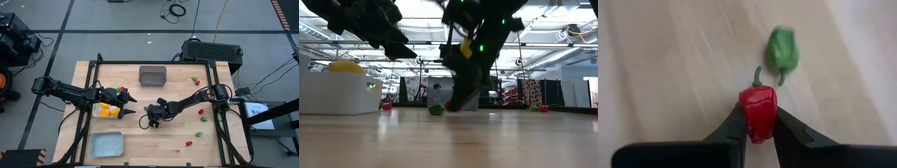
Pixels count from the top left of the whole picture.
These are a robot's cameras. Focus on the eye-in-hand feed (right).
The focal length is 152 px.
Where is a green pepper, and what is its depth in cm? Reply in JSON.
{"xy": [783, 53], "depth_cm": 10.9}
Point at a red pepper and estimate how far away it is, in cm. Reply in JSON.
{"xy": [758, 113], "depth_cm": 9.0}
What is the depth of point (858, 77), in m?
0.13
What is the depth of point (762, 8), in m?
0.14
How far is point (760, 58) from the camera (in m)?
0.13
